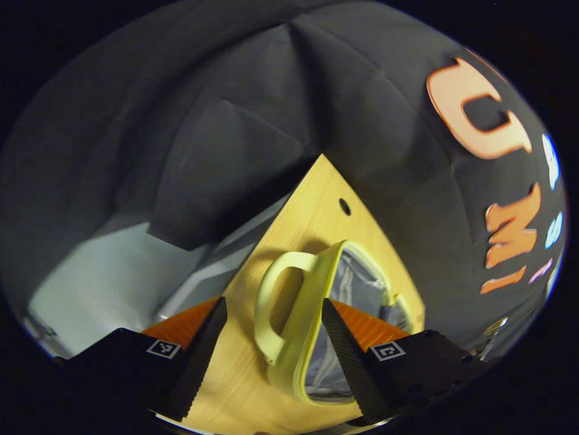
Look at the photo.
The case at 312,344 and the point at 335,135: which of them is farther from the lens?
the point at 335,135
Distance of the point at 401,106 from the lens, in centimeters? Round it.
~34 centimeters
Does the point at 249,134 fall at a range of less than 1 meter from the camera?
yep
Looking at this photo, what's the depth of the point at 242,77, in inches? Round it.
~13 inches
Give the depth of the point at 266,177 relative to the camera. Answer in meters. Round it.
~0.60 meters
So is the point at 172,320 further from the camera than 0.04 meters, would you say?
yep
